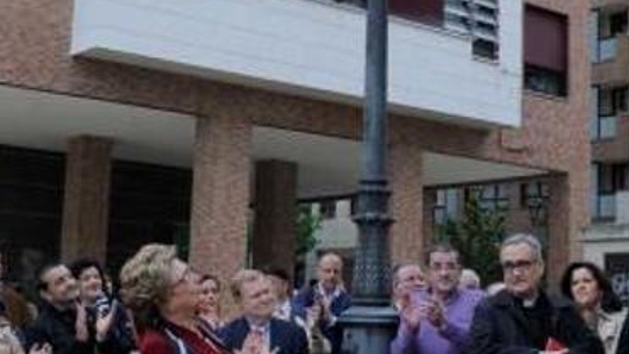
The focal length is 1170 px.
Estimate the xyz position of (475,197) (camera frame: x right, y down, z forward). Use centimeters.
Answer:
(571, 72, 4118)

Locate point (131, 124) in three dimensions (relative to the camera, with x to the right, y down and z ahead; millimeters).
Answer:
(-3127, -906, 20187)

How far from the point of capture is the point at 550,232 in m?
23.5

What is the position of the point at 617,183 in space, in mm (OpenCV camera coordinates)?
(10410, 239, 39584)

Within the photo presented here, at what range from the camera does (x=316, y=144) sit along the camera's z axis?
72.9 ft

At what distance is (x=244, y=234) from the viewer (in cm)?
1913

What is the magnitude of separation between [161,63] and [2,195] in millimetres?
6419

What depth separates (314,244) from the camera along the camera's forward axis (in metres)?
48.1

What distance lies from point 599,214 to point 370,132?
1336 inches

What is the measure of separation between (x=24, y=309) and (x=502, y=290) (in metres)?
4.13

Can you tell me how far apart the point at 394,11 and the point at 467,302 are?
1329cm

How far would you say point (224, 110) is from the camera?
61.9ft

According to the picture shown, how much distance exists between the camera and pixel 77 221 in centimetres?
2069

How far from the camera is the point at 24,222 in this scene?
22.6 m

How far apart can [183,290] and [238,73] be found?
43.0 feet

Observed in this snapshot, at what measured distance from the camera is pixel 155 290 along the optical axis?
5.24m

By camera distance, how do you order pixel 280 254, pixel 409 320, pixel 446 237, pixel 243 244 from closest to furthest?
pixel 409 320
pixel 243 244
pixel 280 254
pixel 446 237

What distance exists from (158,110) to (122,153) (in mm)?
4948

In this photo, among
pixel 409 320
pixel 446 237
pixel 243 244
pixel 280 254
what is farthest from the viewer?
pixel 446 237

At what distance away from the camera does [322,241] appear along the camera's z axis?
49270 millimetres

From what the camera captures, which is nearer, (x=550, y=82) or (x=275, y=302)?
(x=275, y=302)

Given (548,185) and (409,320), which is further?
(548,185)
